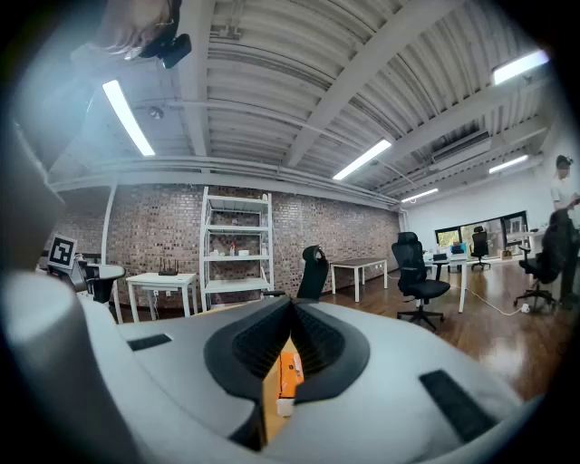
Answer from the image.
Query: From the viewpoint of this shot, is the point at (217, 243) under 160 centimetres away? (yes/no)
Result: No
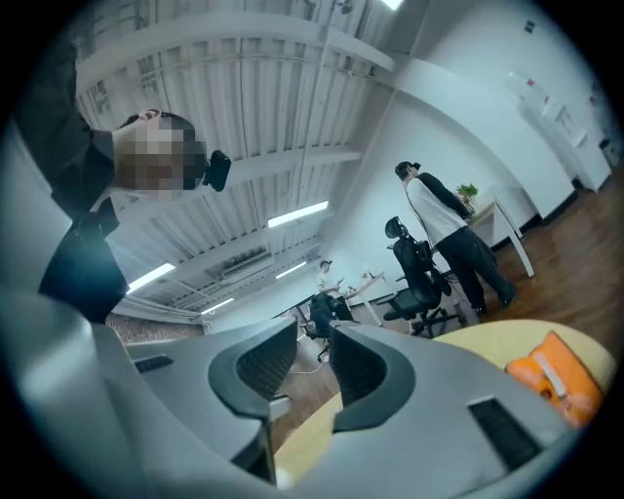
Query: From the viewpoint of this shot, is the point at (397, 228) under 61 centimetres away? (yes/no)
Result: No
